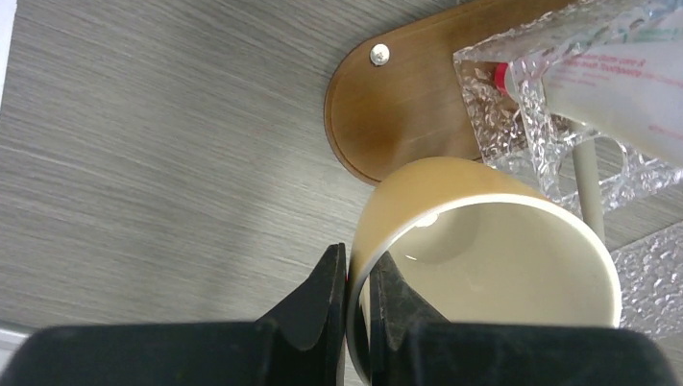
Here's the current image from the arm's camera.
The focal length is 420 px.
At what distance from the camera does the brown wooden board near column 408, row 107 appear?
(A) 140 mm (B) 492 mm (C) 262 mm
(C) 262 mm
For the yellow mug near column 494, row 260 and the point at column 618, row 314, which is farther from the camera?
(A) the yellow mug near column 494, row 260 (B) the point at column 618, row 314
(A) the yellow mug near column 494, row 260
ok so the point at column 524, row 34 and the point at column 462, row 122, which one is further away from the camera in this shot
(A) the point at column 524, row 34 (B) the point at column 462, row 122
(B) the point at column 462, row 122
